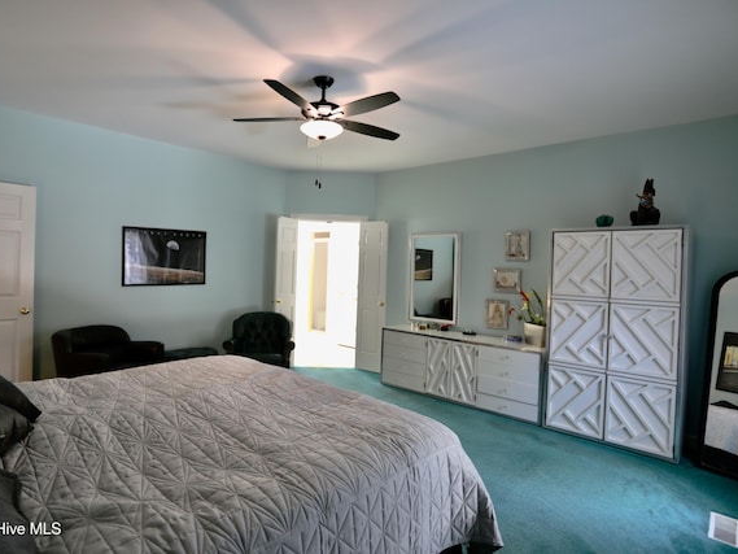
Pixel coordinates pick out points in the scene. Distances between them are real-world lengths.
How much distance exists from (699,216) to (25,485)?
184 inches

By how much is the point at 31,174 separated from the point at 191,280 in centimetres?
180

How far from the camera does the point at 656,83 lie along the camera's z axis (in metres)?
2.85

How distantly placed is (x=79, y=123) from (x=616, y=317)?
5220 mm

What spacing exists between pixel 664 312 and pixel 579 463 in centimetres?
138

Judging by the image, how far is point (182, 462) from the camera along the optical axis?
1.49 m

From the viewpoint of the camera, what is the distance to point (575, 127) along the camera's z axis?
12.4 feet

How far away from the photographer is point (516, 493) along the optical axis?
273 cm

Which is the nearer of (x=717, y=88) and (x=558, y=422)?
(x=717, y=88)

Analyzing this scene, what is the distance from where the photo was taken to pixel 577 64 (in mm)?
2597

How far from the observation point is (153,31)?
229 cm

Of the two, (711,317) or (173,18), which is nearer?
(173,18)

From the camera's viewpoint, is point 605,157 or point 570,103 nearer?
point 570,103

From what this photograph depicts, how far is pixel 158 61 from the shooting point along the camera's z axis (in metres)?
2.63

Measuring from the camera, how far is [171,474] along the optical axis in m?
1.41

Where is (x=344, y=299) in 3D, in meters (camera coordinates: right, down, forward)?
(-0.47, 0.42, 7.79)

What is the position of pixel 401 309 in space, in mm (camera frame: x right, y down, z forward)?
(429, 435, 5553)

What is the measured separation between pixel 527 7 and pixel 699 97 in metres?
1.93

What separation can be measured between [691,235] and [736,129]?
894 mm

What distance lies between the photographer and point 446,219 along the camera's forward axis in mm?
5122

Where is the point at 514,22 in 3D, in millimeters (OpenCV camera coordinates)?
(753, -1323, 2166)

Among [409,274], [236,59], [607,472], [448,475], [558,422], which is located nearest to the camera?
[448,475]

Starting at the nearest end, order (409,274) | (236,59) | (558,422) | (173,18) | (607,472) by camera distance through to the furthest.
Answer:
(173,18), (236,59), (607,472), (558,422), (409,274)
